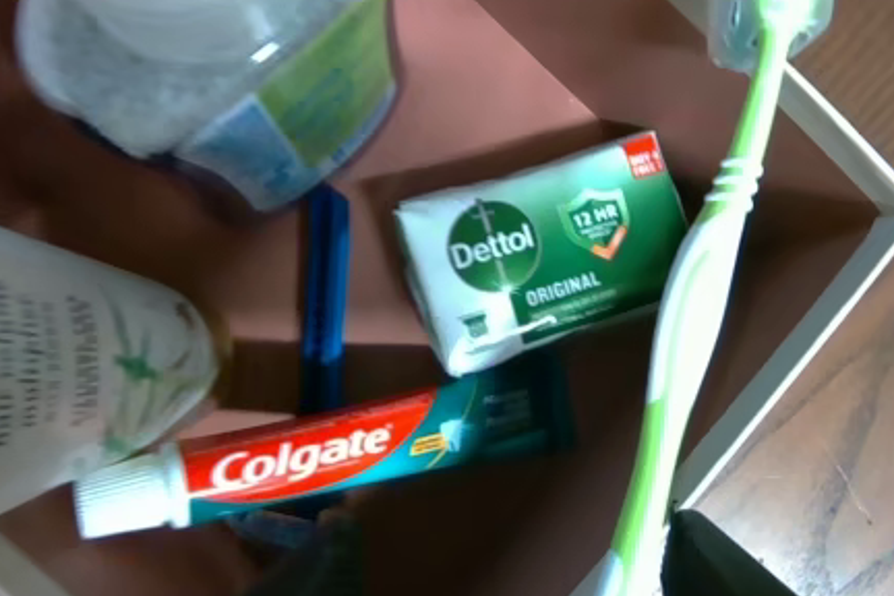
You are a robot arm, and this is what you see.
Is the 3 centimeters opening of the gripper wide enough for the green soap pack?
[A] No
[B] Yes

A

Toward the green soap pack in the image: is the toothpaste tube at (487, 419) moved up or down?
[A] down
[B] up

B

